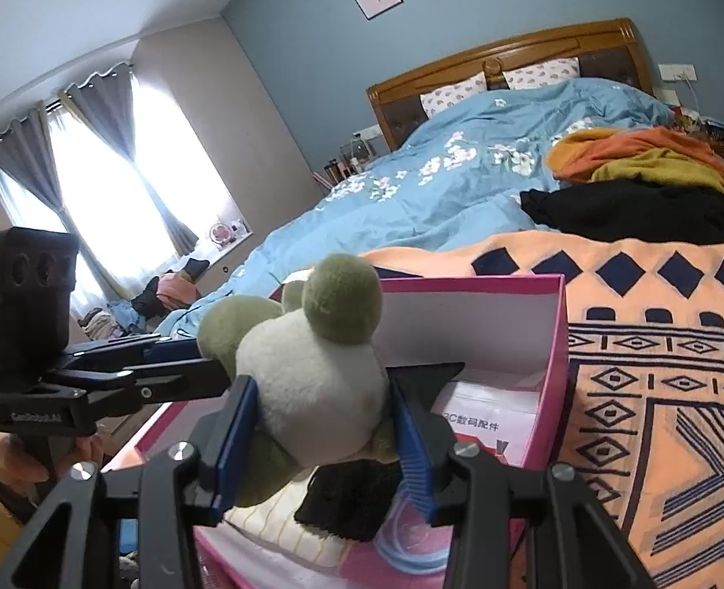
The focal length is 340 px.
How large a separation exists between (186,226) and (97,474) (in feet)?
9.00

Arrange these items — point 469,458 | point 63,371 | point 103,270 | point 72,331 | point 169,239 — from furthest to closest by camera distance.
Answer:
point 169,239, point 103,270, point 72,331, point 63,371, point 469,458

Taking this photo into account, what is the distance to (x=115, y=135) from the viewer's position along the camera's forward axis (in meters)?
1.90

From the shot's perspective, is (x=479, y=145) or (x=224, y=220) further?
(x=224, y=220)

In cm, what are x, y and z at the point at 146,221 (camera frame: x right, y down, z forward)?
(-161.2, -56.9, 218.8)

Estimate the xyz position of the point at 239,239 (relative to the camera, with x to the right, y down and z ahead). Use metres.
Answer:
(-0.956, -0.441, 2.551)

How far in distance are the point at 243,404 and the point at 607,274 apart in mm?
390

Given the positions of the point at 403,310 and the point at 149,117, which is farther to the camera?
the point at 149,117

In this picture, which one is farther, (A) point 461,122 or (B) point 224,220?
(B) point 224,220

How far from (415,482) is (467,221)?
0.72 metres

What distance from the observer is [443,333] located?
28.8 centimetres

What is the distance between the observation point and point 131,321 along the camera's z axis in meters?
1.87

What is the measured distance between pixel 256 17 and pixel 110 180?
69.78 inches

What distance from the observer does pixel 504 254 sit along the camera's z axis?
42.6 cm

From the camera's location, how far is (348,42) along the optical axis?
1.90 m

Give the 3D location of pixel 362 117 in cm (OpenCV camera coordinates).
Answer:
(3.3, -130.3, 229.9)

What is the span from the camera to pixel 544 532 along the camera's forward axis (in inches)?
2.17

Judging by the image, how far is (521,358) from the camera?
252mm

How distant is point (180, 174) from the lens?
7.472ft

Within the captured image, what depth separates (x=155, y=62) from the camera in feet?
6.00

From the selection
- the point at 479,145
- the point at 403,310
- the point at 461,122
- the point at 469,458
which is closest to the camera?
the point at 469,458

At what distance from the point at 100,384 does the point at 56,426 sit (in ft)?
0.10

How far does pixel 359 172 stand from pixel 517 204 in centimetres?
181.8
